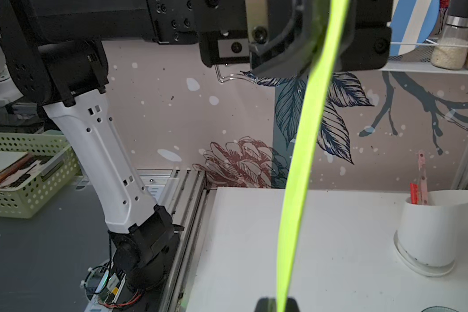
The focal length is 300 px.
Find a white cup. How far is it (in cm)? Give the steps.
Location: (431, 226)
Endpoints: (412, 268), (450, 190)
Size in pixels = sqrt((450 - 412)^2 + (268 - 190)^2) = 87 px
Real size: about 16.2 cm
Depth = focal length * real size / size in pixels = 300 * 16.2 / 87 = 55.9 cm
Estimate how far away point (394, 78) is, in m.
0.722
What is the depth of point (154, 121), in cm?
76.8
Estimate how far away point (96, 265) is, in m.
0.565
